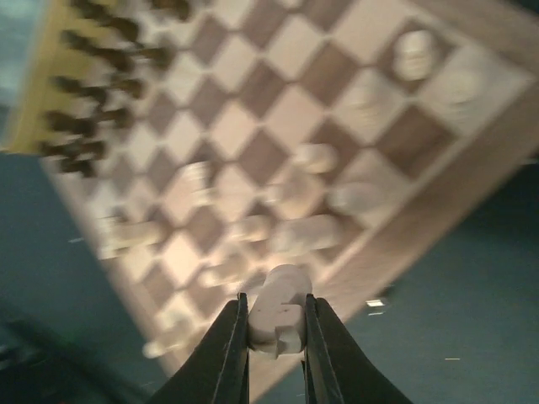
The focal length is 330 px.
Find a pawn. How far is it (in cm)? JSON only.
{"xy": [122, 117], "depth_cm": 25.4}
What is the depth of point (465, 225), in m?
0.171
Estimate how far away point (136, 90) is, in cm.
24.5
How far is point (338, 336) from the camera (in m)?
0.068
